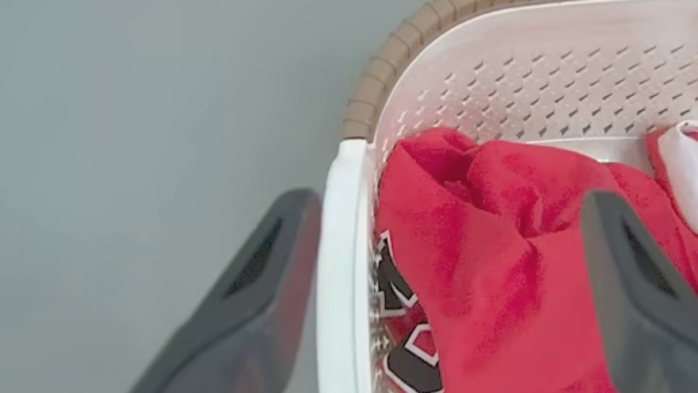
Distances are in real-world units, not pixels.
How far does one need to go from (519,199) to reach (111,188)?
0.670ft

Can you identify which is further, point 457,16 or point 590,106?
point 590,106

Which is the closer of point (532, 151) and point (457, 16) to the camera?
point (457, 16)

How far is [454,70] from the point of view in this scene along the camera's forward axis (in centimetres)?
24.4

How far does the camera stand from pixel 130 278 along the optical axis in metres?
0.34

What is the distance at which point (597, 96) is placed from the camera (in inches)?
11.17

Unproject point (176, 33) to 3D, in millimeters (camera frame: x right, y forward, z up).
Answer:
(-90, 359, 87)

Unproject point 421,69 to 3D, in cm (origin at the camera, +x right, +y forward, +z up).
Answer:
(2.5, 22.8, 4.4)

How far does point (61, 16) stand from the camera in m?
0.36

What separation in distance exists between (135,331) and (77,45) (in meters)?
0.15

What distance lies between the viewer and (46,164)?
34.3 centimetres

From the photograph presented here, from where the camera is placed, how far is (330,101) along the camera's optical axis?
0.36m

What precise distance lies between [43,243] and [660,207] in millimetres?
290

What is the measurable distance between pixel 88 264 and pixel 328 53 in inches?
6.32

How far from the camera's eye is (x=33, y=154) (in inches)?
13.54

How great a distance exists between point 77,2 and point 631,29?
278mm

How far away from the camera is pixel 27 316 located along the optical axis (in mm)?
330

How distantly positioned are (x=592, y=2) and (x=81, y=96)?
254 mm

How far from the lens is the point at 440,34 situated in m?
0.22

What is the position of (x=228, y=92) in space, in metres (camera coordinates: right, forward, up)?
(-0.062, 0.354, 0.055)
